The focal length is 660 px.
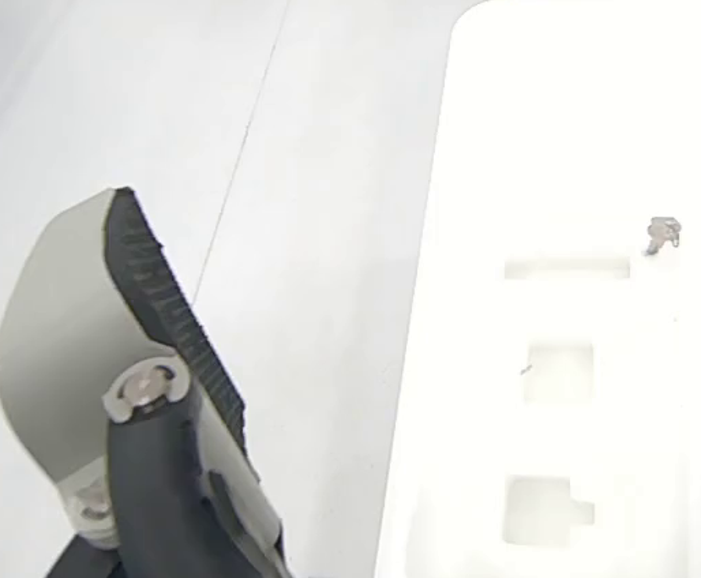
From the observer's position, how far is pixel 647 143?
527mm

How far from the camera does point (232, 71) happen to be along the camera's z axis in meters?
1.791

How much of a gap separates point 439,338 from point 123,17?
6.654 ft

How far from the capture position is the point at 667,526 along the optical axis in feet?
1.189

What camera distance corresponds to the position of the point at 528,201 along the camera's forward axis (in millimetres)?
511

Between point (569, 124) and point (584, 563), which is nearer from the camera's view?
point (584, 563)

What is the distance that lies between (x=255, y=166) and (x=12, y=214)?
67.5 cm

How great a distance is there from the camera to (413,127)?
144.2cm

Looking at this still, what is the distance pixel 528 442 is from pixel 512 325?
0.282 ft

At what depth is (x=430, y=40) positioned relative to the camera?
156.3 cm

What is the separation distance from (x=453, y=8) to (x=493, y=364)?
1367mm

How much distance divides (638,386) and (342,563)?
775mm

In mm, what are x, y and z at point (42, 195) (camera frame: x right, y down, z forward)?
(-763, -241, 1825)

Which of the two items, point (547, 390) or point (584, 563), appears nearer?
point (584, 563)

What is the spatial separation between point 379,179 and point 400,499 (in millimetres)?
1048

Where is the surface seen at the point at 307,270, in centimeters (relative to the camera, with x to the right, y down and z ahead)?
(-8.3, -3.8, 137.1)

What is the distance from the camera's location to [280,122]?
162.4 cm

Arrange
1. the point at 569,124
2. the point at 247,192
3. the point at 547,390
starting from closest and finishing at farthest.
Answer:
1. the point at 547,390
2. the point at 569,124
3. the point at 247,192

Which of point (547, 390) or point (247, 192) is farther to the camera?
point (247, 192)

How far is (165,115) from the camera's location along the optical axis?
1.800m

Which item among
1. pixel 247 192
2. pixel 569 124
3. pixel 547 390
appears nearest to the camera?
pixel 547 390

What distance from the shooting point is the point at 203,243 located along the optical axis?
1.523 m

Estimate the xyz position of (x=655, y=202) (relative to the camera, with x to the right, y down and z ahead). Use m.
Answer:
(0.230, -0.064, 0.462)
